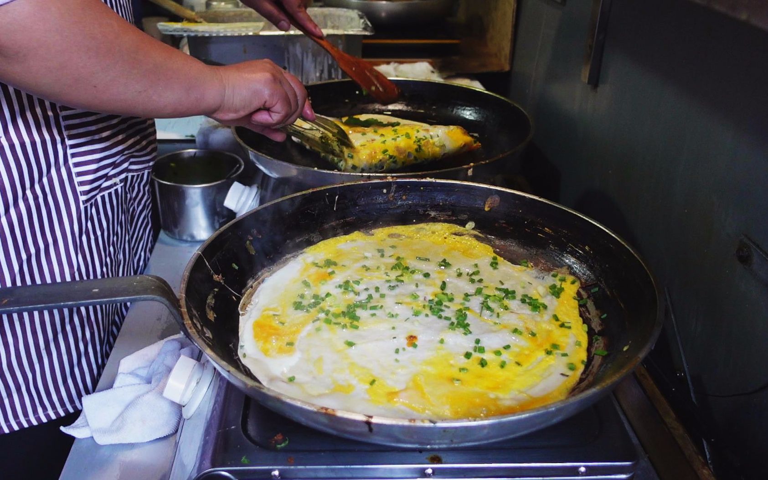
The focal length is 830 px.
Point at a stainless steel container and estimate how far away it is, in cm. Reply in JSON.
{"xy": [284, 41], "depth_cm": 106.0}
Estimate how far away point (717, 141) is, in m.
0.668
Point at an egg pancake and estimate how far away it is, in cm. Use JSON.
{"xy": [414, 327], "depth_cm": 68.2}
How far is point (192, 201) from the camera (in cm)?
88.5
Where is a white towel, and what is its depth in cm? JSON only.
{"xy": [135, 399], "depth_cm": 66.5}
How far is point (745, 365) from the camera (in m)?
0.642
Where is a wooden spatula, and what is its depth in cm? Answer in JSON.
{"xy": [355, 68], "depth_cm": 92.7}
